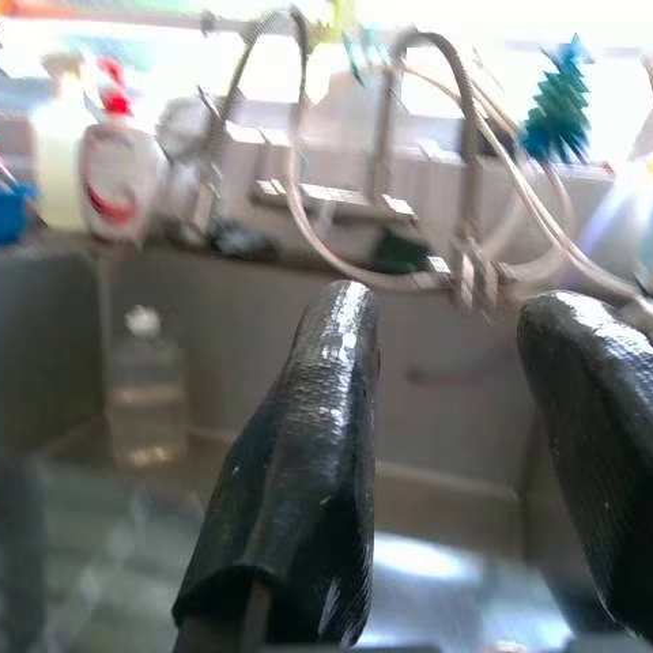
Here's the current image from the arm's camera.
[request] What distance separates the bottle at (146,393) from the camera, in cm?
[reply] 57.7 cm
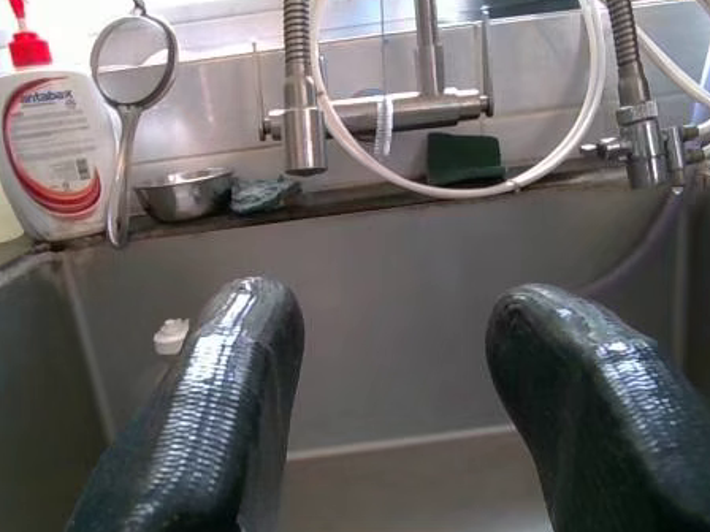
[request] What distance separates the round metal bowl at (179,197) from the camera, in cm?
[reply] 50.4 cm
